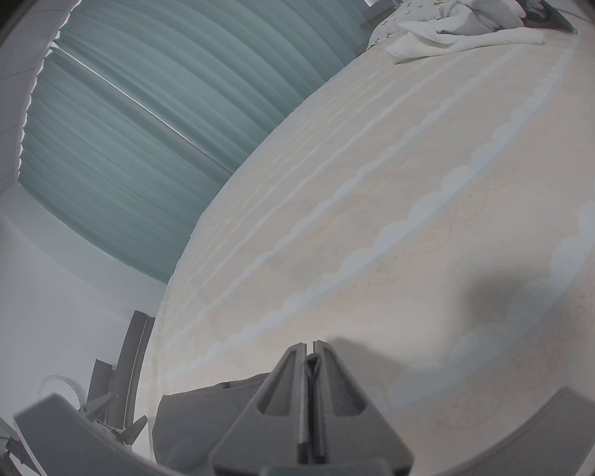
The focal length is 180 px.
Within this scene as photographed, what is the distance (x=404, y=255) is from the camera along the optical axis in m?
0.09

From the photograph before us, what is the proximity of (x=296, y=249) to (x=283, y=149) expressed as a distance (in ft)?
1.21

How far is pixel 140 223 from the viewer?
145.8 cm

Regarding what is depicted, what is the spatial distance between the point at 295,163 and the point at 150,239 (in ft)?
6.42

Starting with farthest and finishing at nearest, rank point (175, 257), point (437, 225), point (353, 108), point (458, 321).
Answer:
point (175, 257)
point (353, 108)
point (437, 225)
point (458, 321)

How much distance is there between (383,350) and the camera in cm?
7.3

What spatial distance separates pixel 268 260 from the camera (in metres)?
0.19

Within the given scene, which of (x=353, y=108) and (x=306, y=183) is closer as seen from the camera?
(x=306, y=183)

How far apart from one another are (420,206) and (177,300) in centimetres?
55.9

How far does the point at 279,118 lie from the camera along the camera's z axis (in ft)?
4.03

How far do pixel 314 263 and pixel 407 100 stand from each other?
0.23 meters

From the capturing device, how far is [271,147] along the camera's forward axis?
623 millimetres

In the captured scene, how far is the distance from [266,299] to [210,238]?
1.291ft

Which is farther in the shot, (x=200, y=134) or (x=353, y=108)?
(x=200, y=134)

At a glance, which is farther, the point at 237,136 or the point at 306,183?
the point at 237,136

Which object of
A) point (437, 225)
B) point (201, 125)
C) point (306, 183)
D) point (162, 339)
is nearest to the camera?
point (437, 225)

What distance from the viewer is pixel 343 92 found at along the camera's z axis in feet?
1.35

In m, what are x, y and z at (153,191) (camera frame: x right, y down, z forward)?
(-1.234, -0.413, 1.336)

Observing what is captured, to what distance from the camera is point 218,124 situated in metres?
1.18

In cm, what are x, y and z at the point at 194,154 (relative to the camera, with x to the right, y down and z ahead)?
(-79.5, -65.1, 125.9)

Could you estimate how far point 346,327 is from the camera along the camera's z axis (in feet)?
0.31

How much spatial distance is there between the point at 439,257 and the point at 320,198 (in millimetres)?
130

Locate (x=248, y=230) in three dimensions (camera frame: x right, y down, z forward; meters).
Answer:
(-0.077, -0.012, 0.287)
